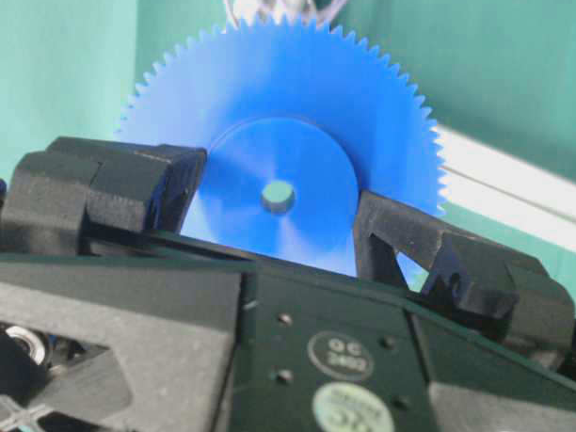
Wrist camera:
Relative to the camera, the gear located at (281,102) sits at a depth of 6.9 inches.
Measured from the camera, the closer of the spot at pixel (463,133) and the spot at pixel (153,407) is the spot at pixel (153,407).
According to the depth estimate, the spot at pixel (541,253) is 12.2 inches from the camera.
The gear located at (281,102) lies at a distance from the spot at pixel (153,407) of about 4.3 inches.
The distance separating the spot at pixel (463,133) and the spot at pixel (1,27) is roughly 8.5 inches.
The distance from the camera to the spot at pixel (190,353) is 3.4 inches.
